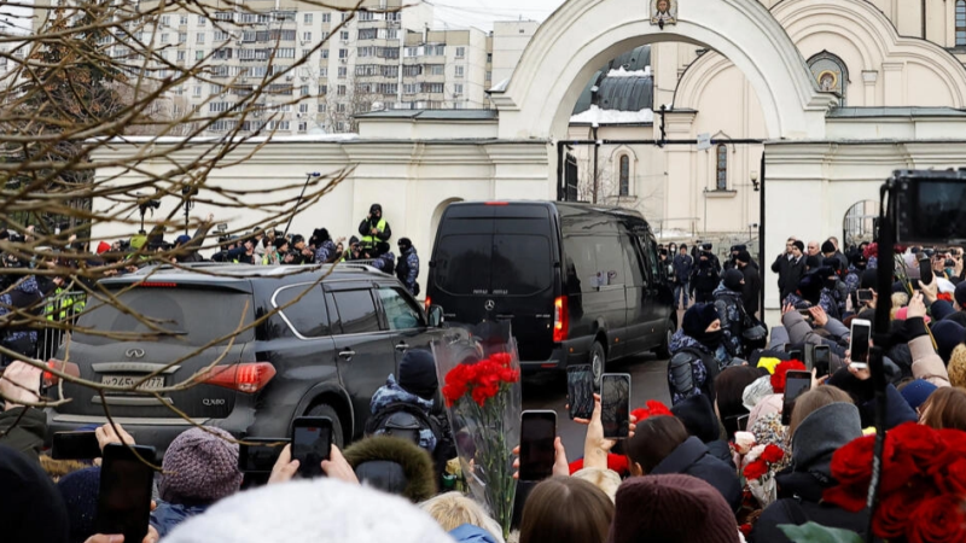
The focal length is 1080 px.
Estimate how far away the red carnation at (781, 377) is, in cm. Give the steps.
Endpoints: (773, 392), (802, 362)
True span ≈ 25.7 cm
Span in the image = √((802 - 773)² + (392 - 362)²) = 42 px
Distance = focal length · true span / span in the image = 1080 · 25.7 / 42 = 660.9 cm
